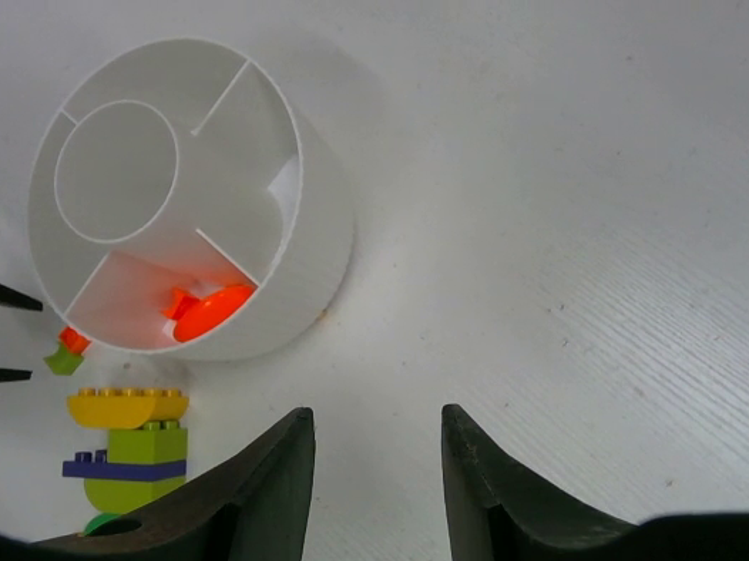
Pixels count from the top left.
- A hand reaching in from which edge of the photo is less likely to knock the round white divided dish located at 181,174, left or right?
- right
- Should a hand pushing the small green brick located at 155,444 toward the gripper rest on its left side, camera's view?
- yes
